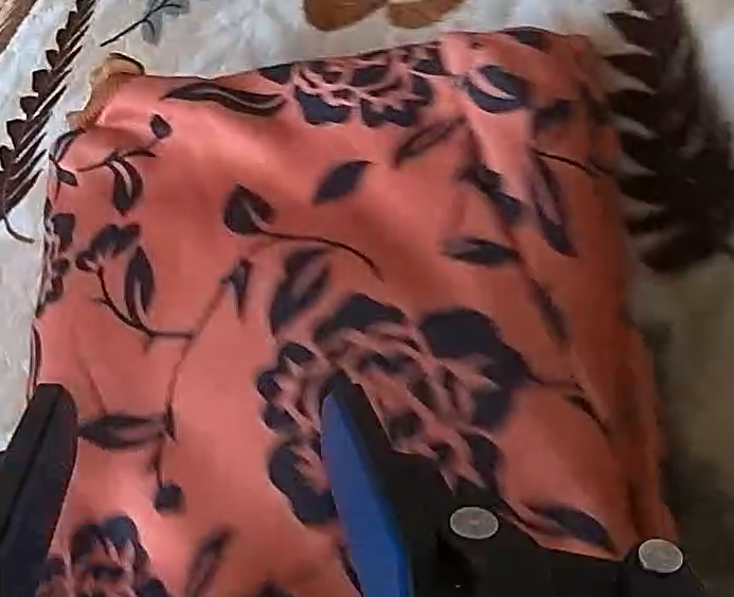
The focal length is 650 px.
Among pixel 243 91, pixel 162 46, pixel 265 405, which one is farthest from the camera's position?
pixel 162 46

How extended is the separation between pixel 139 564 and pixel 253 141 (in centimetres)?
15.7

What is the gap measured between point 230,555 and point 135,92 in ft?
0.621

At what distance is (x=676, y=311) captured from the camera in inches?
8.23

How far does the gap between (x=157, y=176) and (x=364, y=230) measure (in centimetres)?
9.8

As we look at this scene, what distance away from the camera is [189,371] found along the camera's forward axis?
0.206 m

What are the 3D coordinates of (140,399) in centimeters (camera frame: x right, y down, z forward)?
(-7.5, 3.5, 21.0)

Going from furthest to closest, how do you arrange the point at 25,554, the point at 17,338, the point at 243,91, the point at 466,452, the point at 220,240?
the point at 17,338 > the point at 243,91 > the point at 220,240 > the point at 466,452 > the point at 25,554

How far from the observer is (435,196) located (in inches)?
7.64

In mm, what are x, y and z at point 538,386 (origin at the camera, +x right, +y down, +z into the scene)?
(46, 23, 167)

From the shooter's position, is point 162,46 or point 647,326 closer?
point 647,326

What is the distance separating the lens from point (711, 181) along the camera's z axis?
21.6cm

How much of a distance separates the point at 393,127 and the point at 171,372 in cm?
11.0

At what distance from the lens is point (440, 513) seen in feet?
0.291

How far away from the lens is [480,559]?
78mm

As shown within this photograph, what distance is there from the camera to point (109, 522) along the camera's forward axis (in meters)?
0.200

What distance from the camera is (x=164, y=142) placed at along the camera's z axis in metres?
0.251

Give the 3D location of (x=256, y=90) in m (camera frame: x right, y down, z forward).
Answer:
(-0.042, -0.082, 0.245)

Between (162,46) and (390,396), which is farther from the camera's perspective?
(162,46)

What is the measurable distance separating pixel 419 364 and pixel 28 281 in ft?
0.830

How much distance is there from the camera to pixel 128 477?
0.667 feet

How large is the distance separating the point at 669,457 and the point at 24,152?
39.3 centimetres

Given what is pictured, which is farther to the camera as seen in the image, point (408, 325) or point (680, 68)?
point (680, 68)
